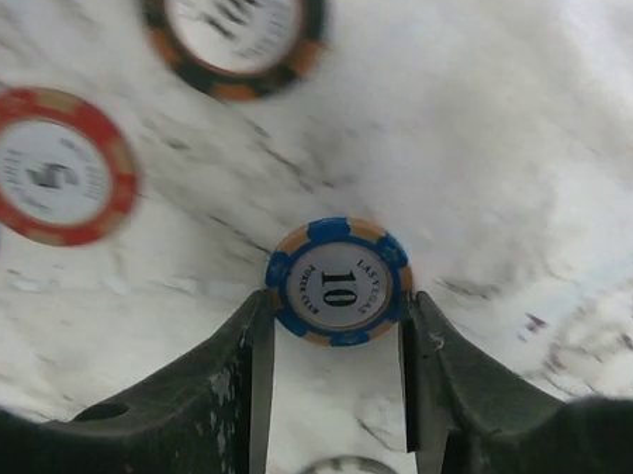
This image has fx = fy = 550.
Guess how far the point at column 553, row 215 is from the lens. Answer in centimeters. 13.9 cm from the camera.
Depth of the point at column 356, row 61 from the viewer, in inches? I'd estimate 4.9 in.
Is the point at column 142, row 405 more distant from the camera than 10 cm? no
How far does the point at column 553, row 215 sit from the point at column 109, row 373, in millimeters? Roughly 134 mm.
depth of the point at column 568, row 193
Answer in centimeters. The camera is 13.6 cm from the point at column 568, row 193.
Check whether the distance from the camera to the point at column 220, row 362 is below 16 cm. yes
